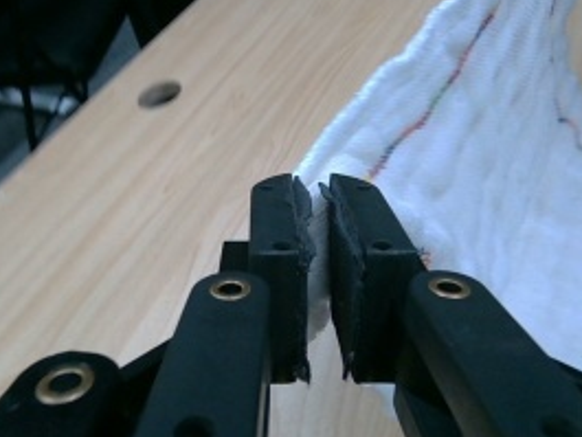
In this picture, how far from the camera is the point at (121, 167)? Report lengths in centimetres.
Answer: 43.9 centimetres
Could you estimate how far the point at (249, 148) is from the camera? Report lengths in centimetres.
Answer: 42.1 centimetres
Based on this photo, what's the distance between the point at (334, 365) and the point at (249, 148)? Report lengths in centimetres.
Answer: 21.7 centimetres
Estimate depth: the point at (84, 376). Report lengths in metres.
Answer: 0.061 metres
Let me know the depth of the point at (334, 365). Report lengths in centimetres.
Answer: 27.2 centimetres
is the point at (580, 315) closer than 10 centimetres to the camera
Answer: no
